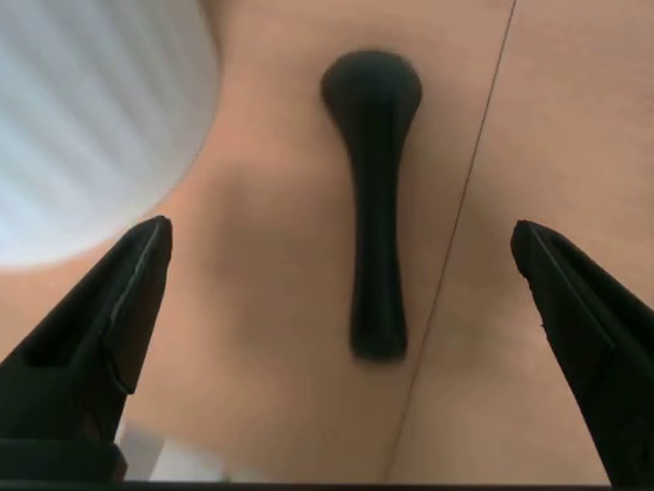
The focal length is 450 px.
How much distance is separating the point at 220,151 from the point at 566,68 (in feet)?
0.600

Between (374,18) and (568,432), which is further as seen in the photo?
(374,18)

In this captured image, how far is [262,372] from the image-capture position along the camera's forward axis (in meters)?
0.174

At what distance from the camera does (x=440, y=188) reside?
20.7 centimetres

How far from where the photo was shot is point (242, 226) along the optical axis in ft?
0.639

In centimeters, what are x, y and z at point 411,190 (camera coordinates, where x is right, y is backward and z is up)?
(3.8, -20.6, 2.5)

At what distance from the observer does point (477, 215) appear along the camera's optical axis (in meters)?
0.202

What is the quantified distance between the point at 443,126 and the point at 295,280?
0.345ft

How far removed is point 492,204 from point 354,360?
3.70 inches

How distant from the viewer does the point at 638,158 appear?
0.216 meters

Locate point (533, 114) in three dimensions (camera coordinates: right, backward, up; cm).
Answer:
(10.1, -22.6, 6.5)

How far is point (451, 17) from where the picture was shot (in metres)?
0.251

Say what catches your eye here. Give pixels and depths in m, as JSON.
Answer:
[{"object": "black spoon", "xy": [376, 273], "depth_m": 0.179}]

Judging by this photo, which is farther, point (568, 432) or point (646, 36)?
point (646, 36)

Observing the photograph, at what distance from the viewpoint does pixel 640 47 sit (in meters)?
0.244

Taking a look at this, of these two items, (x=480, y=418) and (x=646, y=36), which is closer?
(x=480, y=418)

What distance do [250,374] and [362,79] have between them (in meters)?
0.139

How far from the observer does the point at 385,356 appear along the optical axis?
0.173m
